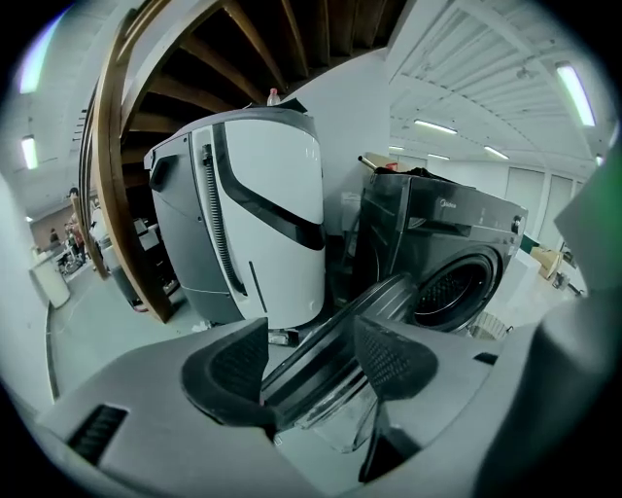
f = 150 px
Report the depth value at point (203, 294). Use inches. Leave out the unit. 21.8
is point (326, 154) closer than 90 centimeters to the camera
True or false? False.
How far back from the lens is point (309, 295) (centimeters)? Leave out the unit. 57.0
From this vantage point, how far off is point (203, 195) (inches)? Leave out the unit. 14.7
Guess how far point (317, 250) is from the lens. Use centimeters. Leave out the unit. 53.2
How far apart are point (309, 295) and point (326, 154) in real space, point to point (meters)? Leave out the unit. 1.513
